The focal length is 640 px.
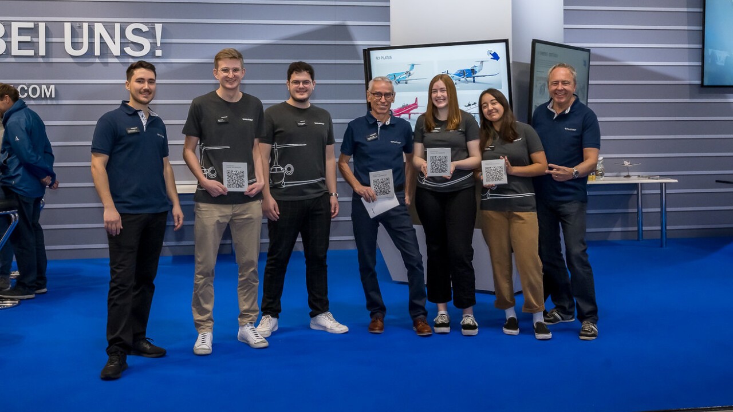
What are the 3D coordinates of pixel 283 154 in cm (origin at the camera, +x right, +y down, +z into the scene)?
(-44, -27, 338)

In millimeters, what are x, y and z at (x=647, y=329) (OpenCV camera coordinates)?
(1564, 691, 3562)

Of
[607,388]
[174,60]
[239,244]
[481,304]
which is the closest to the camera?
[607,388]

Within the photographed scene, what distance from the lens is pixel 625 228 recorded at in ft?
22.8

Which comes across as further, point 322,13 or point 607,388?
point 322,13

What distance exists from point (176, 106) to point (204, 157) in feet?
11.1

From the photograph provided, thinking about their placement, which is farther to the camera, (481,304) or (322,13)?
(322,13)

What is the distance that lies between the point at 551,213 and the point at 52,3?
5.15 meters

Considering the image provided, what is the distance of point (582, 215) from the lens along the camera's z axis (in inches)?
135

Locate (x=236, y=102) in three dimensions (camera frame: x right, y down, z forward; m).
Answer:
(-0.65, -0.52, 3.19)

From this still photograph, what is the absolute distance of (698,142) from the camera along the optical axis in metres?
6.96

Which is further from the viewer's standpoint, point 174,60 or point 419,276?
point 174,60

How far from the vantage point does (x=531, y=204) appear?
3.38m

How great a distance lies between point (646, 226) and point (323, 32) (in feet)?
13.2

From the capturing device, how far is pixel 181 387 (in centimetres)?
276

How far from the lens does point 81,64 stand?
6.15m

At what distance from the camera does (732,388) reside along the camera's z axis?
2672mm

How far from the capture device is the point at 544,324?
3.42 metres

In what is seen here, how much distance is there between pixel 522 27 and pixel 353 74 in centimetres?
226

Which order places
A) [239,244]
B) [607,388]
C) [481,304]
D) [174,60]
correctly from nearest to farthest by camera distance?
[607,388] → [239,244] → [481,304] → [174,60]

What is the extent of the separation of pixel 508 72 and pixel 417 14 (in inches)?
33.3

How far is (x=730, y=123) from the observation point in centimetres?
699

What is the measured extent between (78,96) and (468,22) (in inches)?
151
